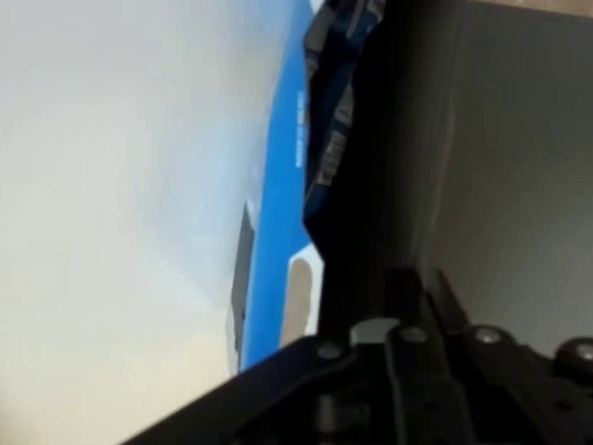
Question: the spot at pixel <491, 369> further than 6 cm from cam
Return a boolean.
Answer: true

Question: the spot at pixel <173, 348> further than 71 cm from cam
Return a boolean.
Answer: false

Question: the spot at pixel <541, 277> further than 50 cm from cam
Return a boolean.
Answer: true

Question: the spot at pixel <38, 310> further than 40 cm from cam
Return a boolean.
Answer: false

Question: the spot at pixel <69, 209> further than 44 cm from cam
Return a boolean.
Answer: false

